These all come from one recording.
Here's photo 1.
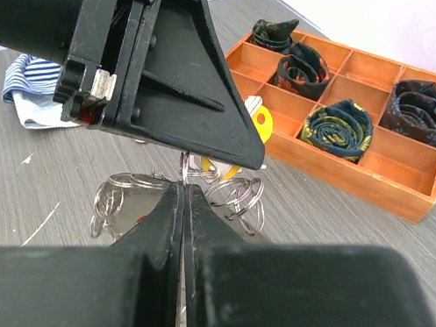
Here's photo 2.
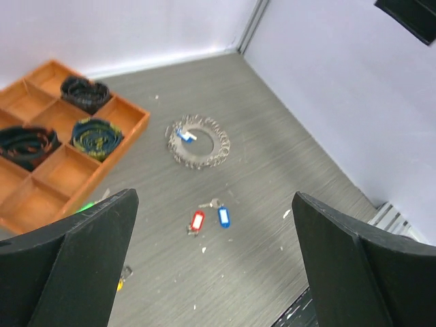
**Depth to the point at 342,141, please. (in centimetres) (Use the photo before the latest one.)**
47.4 centimetres

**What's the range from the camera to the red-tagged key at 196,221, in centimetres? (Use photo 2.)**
57.4 centimetres

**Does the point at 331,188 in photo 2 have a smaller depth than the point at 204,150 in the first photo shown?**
no

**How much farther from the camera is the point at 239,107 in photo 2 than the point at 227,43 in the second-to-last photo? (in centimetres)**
12.9 centimetres

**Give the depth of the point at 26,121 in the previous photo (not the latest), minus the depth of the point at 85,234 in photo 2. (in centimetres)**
39.0 centimetres

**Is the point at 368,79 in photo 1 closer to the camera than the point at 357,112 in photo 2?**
yes

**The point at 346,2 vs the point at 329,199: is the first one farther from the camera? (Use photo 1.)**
yes

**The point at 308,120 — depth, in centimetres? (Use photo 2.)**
90.6 centimetres

